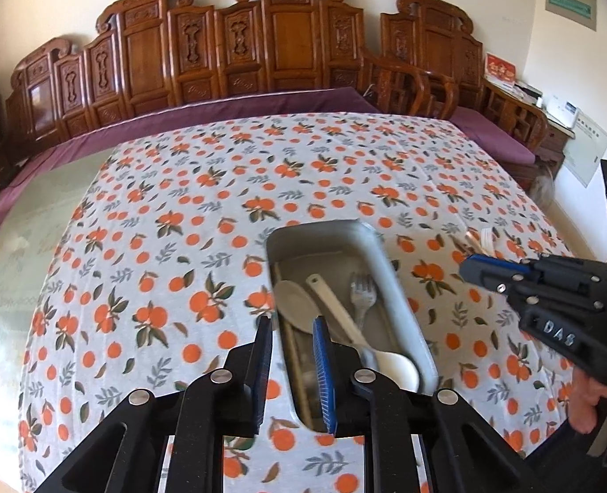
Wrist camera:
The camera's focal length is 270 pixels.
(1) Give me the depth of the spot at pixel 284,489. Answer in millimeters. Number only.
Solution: 163
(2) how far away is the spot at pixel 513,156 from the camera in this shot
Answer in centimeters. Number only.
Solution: 87.5
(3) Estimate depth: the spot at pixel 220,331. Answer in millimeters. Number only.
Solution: 265
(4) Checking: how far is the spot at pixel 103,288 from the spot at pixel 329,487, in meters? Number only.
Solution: 0.353
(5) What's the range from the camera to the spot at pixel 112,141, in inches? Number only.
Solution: 33.2
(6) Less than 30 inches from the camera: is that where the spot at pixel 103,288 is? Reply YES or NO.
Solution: YES
